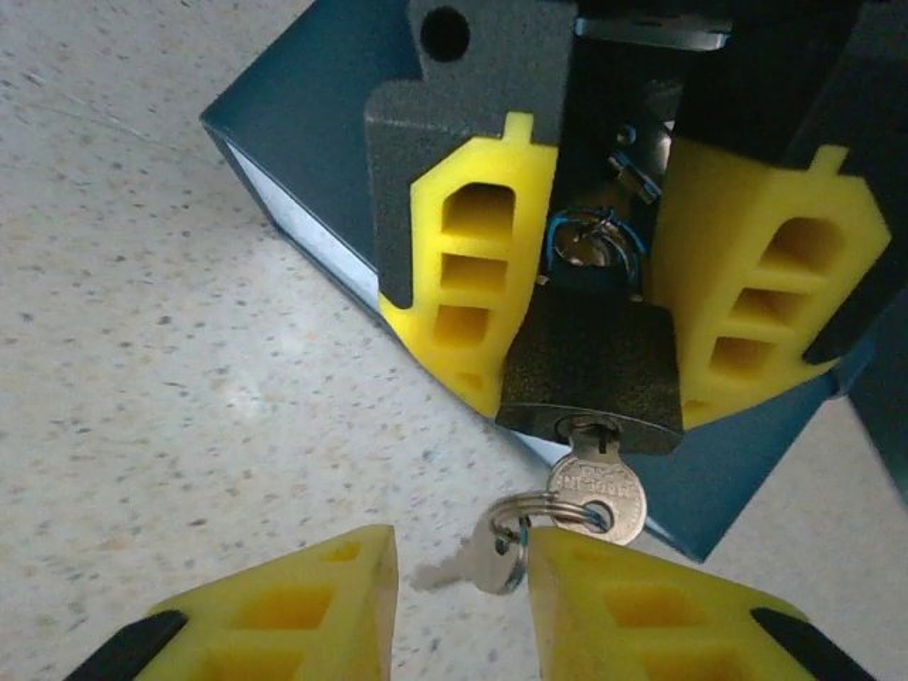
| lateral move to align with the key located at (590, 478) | 2 centimeters right |
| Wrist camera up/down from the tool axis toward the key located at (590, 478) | Up |
